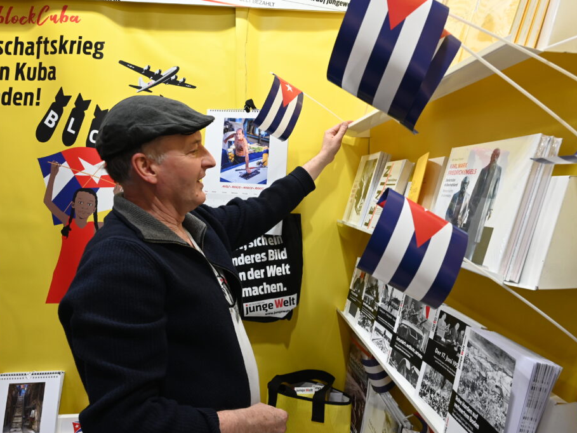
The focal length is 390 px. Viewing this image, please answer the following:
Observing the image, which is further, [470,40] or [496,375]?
[470,40]

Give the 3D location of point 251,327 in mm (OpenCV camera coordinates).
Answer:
(-217, 637, 2246)

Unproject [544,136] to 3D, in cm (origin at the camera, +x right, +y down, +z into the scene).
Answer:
(61, -19, 95)

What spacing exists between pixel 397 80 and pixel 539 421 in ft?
2.78

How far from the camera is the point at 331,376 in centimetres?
224

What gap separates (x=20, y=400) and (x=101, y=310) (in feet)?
5.70

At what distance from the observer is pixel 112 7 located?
2039mm

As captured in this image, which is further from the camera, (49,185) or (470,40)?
(49,185)

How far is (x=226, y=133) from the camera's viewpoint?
6.97 feet

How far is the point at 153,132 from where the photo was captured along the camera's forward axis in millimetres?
1047

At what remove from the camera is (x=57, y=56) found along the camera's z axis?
6.68ft

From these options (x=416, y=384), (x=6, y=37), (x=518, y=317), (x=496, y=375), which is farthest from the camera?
(x=6, y=37)

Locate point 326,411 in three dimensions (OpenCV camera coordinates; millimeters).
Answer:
(188, 968, 1956)

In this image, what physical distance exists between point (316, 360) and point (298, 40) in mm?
1817

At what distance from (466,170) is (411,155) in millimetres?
616

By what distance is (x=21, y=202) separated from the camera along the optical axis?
208 cm

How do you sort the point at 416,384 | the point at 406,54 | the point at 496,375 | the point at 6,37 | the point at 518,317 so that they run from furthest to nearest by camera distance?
1. the point at 6,37
2. the point at 416,384
3. the point at 518,317
4. the point at 496,375
5. the point at 406,54

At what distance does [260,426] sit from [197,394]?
0.66ft

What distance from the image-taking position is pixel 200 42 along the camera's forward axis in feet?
6.90

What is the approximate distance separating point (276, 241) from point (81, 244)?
1.06 meters

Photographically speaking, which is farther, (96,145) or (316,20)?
(316,20)

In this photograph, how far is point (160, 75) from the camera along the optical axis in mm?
2094

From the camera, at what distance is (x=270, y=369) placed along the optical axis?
2.28 m
